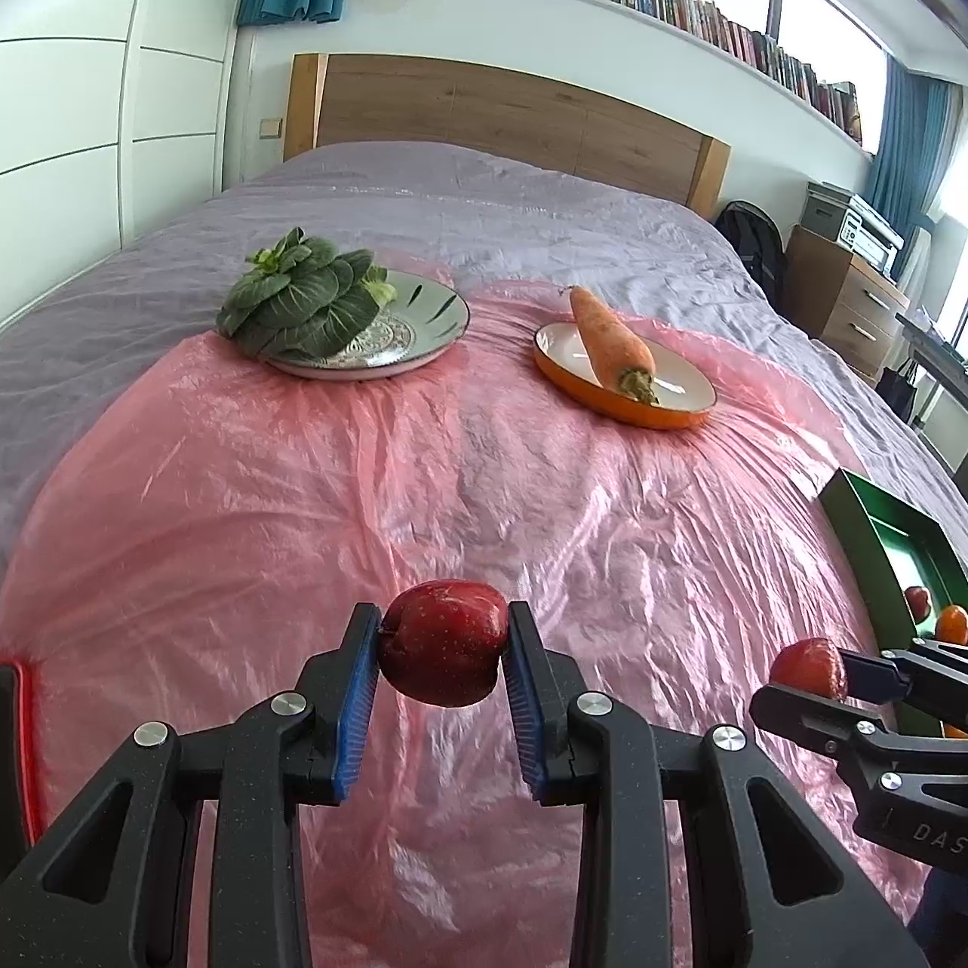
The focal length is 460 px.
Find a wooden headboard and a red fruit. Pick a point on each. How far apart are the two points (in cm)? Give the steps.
Wooden headboard: pixel (541, 121), depth: about 113.7 cm
Red fruit: pixel (440, 642), depth: about 10.1 cm
Difference across the image: about 132.4 cm
Depth difference = 113.7 - 10.1 = 103.6 cm
Straight-line distance = sqrt(difference across the image^2 + depth difference^2) = sqrt(132.4^2 + 103.6^2) = 168.1 cm
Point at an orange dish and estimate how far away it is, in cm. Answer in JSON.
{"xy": [683, 390], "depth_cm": 36.9}
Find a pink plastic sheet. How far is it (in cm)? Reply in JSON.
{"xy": [206, 540], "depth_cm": 17.8}
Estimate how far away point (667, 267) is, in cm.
81.9
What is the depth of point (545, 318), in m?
0.434
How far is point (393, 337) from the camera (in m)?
0.378
